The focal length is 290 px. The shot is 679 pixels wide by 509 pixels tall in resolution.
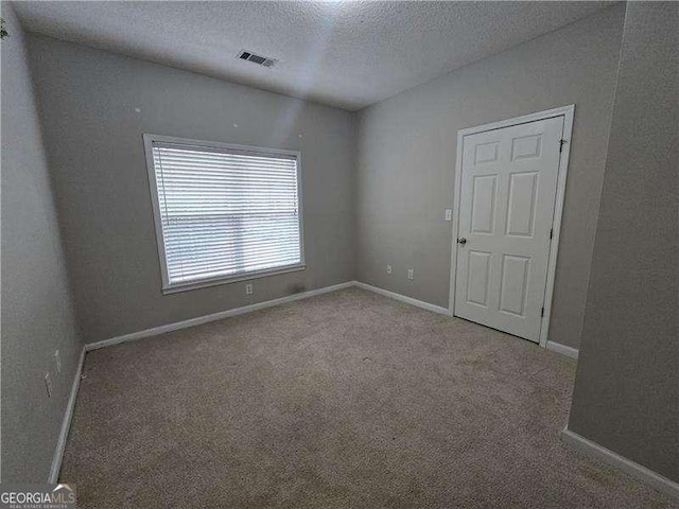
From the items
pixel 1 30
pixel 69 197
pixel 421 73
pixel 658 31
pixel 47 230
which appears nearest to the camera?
pixel 658 31

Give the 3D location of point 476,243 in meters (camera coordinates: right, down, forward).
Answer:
(1.44, -0.12, 3.03)

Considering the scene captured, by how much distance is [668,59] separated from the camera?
1.17m

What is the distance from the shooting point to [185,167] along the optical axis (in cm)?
297

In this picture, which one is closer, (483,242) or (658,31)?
(658,31)

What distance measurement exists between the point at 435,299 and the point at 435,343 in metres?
0.86

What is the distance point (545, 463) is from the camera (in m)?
1.45

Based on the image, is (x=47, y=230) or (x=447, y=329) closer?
(x=47, y=230)

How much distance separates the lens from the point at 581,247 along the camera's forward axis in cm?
236

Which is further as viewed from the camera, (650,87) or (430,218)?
(430,218)

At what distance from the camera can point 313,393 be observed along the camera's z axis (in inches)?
79.4

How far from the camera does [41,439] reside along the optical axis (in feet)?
4.30

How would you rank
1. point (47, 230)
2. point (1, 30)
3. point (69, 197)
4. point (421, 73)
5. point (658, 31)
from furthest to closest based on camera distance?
point (421, 73) → point (69, 197) → point (47, 230) → point (1, 30) → point (658, 31)

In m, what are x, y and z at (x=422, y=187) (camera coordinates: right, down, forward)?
(1.00, -0.81, 3.48)

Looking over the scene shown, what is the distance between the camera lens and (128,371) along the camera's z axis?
231cm

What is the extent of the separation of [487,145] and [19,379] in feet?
11.7

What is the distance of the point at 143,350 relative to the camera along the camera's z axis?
265 cm

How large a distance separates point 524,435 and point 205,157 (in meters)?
3.52

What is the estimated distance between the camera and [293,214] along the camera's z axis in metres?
3.83

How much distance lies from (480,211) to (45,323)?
3467 millimetres

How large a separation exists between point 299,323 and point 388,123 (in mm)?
2745

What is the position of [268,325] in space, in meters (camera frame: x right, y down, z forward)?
(-0.77, 0.77, 3.17)

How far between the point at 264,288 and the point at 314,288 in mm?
771
